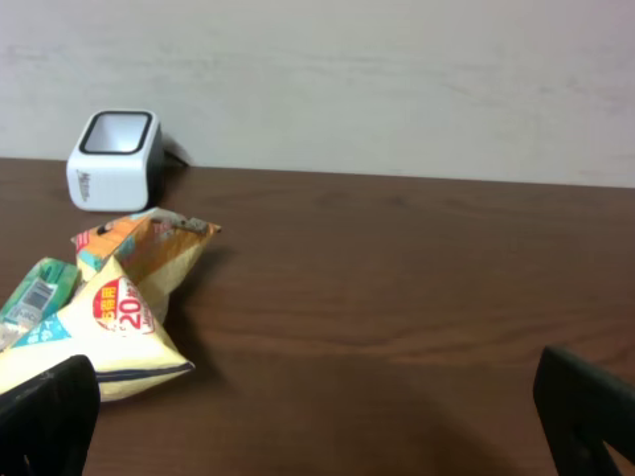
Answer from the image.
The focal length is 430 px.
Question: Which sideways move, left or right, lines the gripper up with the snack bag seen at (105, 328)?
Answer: left

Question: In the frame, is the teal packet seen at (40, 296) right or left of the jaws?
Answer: left

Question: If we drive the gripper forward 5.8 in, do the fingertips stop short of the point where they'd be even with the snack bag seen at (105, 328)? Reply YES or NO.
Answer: NO.

